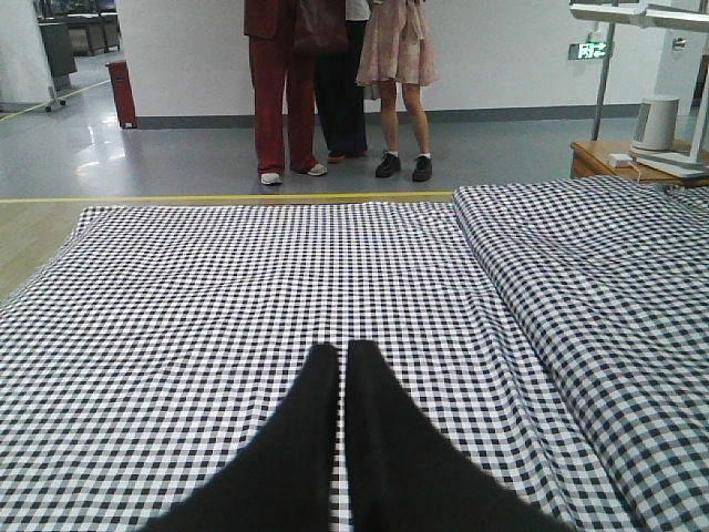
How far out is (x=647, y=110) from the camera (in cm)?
184.1

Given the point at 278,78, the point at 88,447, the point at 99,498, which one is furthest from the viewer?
the point at 278,78

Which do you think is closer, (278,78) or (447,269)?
(447,269)

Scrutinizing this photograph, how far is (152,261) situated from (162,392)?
489 mm

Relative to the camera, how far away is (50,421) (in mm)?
761

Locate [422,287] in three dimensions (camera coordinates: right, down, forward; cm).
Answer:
(16.1, 8.8, 108.3)

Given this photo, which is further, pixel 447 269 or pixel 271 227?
pixel 271 227

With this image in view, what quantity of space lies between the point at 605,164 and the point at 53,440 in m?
1.716

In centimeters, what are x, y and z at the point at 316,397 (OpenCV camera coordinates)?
(-0.5, 2.9, 10.4)

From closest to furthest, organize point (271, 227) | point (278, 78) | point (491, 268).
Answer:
1. point (491, 268)
2. point (271, 227)
3. point (278, 78)

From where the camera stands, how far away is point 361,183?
10.815 ft

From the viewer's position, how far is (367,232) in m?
1.342

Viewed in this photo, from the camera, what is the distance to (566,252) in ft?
3.517

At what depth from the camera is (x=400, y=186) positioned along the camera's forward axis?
126.75 inches

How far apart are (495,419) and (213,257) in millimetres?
728

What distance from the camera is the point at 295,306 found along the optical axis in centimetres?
103.0

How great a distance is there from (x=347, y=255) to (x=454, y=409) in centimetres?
52.2

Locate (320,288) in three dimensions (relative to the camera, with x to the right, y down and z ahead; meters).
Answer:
(-0.040, 0.091, 1.088)

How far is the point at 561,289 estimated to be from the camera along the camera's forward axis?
3.024ft

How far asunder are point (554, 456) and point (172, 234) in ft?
3.320

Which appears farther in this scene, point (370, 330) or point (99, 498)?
point (370, 330)

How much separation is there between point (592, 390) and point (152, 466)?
560 mm

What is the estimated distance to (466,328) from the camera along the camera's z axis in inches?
37.34
